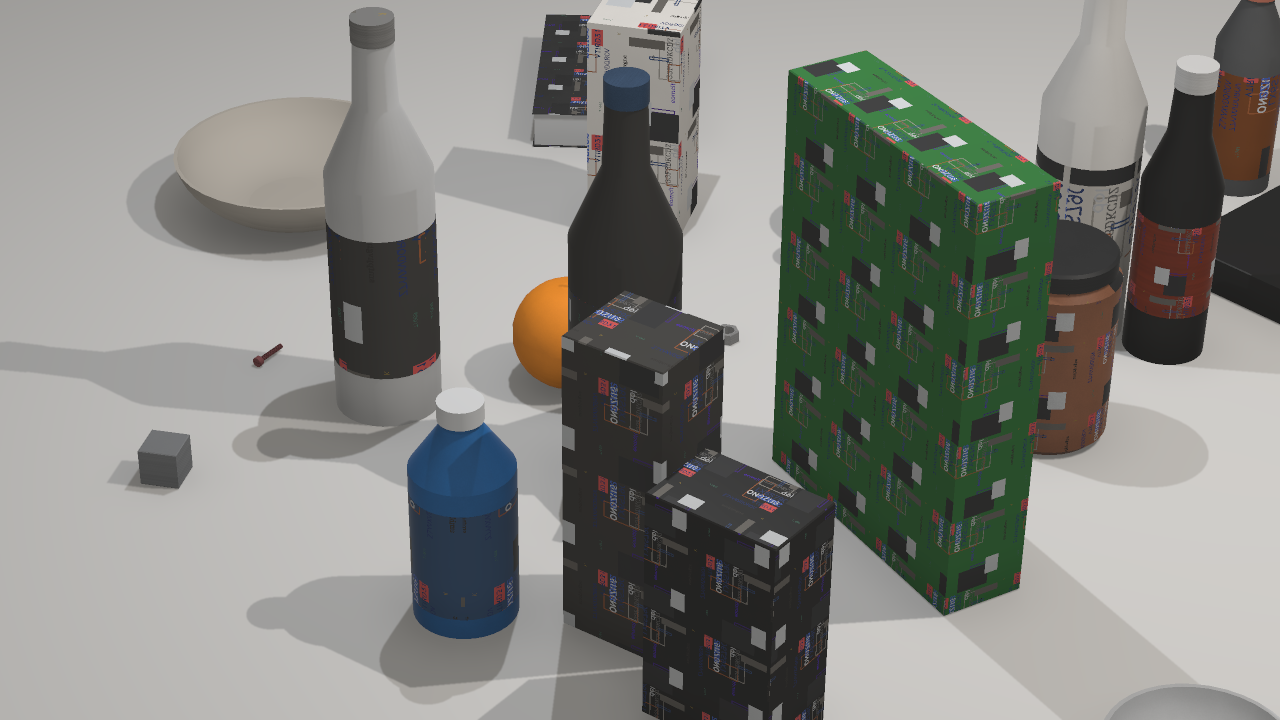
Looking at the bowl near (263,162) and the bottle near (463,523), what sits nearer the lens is the bottle.
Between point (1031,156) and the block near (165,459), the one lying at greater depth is point (1031,156).
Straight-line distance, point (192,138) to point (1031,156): 0.70 m.
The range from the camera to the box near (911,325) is 1.71 m.
